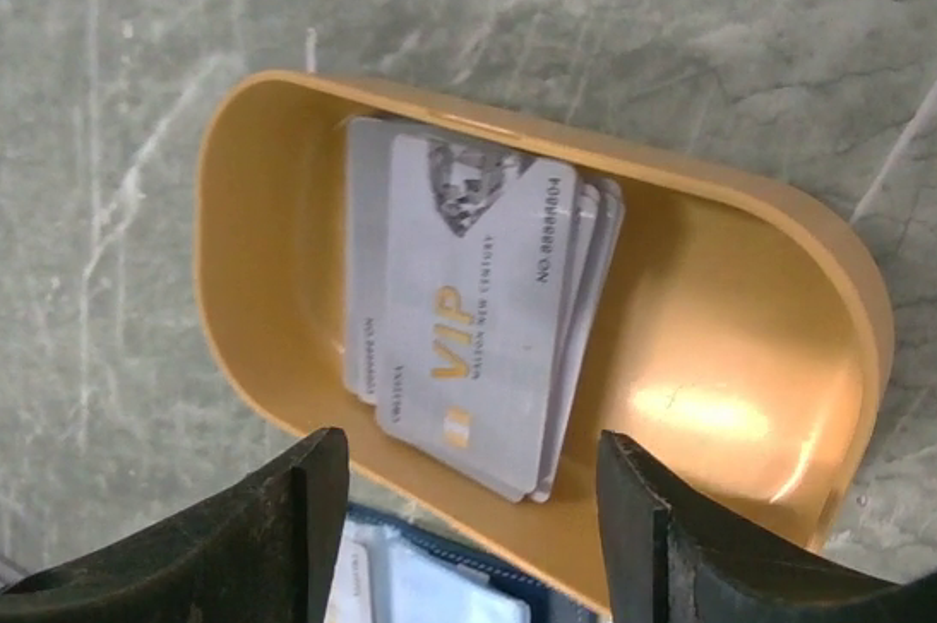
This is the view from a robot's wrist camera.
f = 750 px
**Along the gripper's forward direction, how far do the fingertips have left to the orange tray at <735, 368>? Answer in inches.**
1.4 inches.

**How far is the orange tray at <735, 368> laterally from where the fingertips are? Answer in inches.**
Right 2.5 inches.

